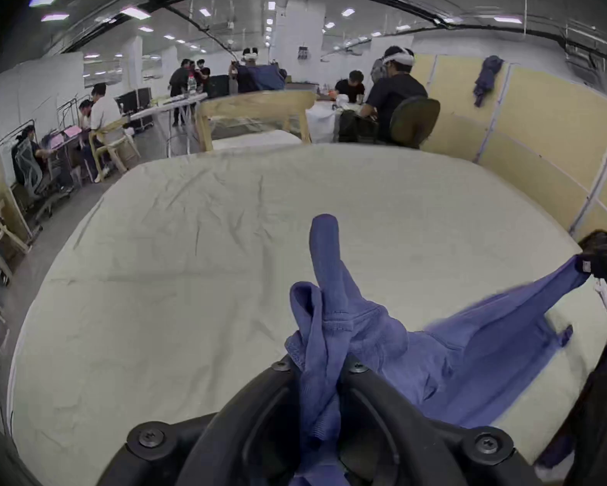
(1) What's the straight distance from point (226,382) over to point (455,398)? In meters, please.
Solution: 0.280 meters
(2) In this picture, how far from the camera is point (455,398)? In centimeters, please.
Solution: 17.5 centimeters
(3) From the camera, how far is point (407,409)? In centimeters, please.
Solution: 5.4 centimeters
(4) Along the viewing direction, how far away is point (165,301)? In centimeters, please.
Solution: 29.6 centimeters
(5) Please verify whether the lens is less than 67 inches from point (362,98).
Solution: no
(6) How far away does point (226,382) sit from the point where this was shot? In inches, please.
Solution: 8.5 inches
